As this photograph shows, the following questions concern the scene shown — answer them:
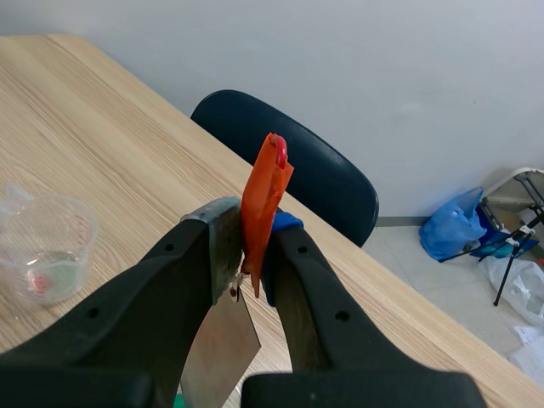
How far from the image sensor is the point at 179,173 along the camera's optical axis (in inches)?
22.22

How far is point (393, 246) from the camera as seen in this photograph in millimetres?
1851

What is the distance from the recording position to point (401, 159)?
4.915ft

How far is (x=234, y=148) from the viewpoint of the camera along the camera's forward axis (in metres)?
0.686

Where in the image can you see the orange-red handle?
(263,200)

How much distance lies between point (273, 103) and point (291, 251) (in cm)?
103.7

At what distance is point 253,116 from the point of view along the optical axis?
67.9 cm

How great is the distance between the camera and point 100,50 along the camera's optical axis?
795mm

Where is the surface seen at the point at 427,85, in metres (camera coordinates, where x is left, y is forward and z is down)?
(-0.555, 1.216, -0.429)

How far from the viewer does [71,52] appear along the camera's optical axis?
70.6cm

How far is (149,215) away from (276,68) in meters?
0.677

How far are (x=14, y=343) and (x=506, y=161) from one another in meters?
2.105

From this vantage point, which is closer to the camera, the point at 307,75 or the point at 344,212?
the point at 344,212

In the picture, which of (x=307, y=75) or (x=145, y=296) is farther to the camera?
(x=307, y=75)

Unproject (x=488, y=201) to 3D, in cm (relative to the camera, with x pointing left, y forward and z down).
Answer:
(-124.8, 194.7, 0.0)

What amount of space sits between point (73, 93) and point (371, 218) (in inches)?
23.46

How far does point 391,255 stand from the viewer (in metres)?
1.790

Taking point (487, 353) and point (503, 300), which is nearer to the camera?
point (487, 353)
